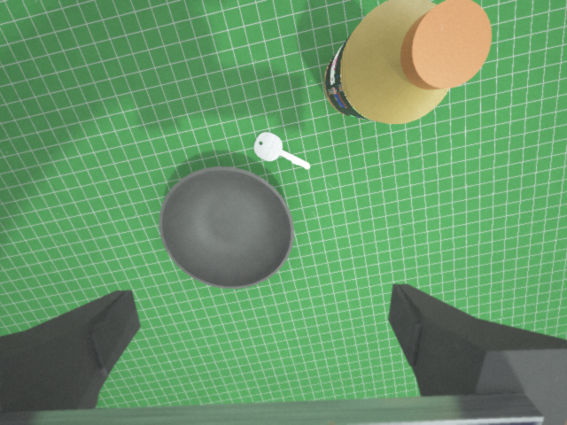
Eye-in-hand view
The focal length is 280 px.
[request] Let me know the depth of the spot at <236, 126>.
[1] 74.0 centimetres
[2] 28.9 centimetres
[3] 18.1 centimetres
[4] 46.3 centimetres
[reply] [2]
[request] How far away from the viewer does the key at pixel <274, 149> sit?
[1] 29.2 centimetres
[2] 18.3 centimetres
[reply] [1]
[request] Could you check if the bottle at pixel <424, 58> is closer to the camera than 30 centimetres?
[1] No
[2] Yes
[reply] [2]
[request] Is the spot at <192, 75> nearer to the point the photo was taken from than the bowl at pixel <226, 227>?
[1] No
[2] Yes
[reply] [2]
